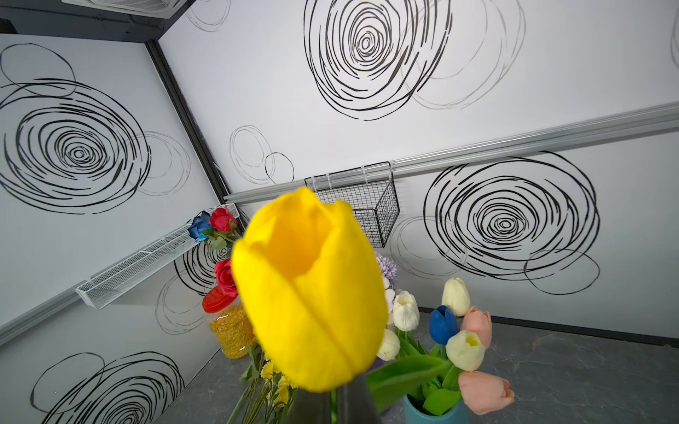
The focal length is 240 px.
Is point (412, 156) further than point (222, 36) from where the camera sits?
No

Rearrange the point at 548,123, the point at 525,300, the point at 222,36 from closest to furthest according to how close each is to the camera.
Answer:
the point at 548,123 < the point at 525,300 < the point at 222,36

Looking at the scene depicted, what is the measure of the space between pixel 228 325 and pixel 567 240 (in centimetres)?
87.8

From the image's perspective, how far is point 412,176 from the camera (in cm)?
59.3

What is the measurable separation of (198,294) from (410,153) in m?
0.824

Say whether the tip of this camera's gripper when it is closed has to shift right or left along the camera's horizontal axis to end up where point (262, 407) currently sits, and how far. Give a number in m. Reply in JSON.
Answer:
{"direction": "left", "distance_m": 0.175}

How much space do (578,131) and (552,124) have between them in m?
0.042

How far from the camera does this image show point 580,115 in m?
0.410

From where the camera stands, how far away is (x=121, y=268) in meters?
0.650

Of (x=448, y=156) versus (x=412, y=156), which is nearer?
(x=448, y=156)

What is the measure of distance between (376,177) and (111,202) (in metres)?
0.737

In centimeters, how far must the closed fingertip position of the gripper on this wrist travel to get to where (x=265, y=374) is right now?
58.2

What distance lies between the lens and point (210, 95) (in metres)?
0.775

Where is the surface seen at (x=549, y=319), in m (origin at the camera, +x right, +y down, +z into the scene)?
(0.525, 0.245, 0.572)

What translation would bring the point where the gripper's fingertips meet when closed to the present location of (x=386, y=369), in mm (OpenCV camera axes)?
(22, 12, 5)

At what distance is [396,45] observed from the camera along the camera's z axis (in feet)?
1.606

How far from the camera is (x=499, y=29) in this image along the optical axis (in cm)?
41.1

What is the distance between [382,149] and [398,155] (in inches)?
1.62

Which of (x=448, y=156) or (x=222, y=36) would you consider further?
(x=222, y=36)

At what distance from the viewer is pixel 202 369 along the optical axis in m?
0.763

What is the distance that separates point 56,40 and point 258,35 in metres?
0.510

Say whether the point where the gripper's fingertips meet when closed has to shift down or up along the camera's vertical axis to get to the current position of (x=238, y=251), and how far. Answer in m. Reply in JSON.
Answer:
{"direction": "up", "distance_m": 0.041}

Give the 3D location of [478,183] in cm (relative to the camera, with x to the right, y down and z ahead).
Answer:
(32.9, -5.7, 53.3)

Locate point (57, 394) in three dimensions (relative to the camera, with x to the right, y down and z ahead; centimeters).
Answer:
(-65.0, 40.6, 56.0)

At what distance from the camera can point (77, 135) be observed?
2.031 ft

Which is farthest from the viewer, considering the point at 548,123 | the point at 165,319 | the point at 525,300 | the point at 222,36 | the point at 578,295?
the point at 165,319

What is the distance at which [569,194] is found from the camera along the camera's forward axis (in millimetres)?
465
